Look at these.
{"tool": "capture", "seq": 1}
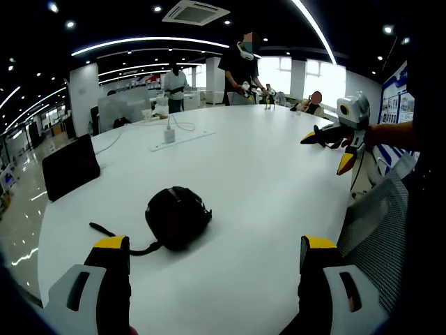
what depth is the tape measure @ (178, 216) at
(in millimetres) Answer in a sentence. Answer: Measured from the camera, the tape measure @ (178, 216) is 182 mm away.
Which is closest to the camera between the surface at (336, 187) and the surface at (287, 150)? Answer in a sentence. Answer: Between the surface at (336, 187) and the surface at (287, 150), the lens is nearest to the surface at (336, 187).
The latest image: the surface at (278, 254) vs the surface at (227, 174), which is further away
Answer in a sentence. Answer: Between the surface at (227, 174) and the surface at (278, 254), the one that lies farther from the camera is the surface at (227, 174).
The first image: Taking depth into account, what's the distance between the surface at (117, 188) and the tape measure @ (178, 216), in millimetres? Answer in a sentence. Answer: The direct distance between the surface at (117, 188) and the tape measure @ (178, 216) works out to 264 mm.
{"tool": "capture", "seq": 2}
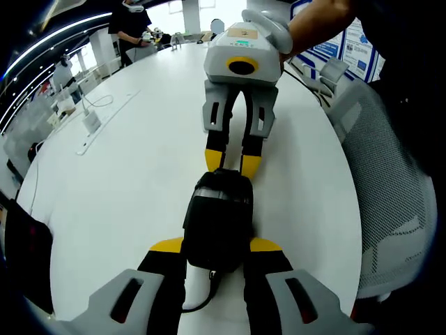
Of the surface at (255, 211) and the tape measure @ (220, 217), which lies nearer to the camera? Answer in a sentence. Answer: Between the surface at (255, 211) and the tape measure @ (220, 217), the lens is nearest to the tape measure @ (220, 217).
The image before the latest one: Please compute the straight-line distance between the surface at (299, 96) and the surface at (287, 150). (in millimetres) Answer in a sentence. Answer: The distance of the surface at (299, 96) from the surface at (287, 150) is about 5082 mm.
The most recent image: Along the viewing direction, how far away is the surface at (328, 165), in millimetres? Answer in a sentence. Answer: Seen from the camera, the surface at (328, 165) lies at a depth of 215 mm.
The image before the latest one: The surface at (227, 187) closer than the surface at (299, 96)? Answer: Yep.
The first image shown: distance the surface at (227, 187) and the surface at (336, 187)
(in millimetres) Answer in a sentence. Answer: The distance from the surface at (227, 187) to the surface at (336, 187) is 329 mm.
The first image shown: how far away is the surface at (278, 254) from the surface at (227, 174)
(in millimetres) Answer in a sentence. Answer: The direct distance between the surface at (227, 174) and the surface at (278, 254) works out to 240 mm.
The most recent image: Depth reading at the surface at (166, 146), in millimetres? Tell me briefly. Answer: The surface at (166, 146) is at a depth of 244 mm.
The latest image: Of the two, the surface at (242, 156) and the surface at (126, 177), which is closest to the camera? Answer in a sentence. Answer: Looking at the surface at (242, 156) and the surface at (126, 177), what sits nearer the lens is the surface at (242, 156).
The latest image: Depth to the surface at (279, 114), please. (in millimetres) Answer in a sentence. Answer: The surface at (279, 114) appears at a camera distance of 294 mm.
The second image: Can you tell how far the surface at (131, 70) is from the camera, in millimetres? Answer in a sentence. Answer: The camera sees the surface at (131, 70) at a depth of 689 mm.
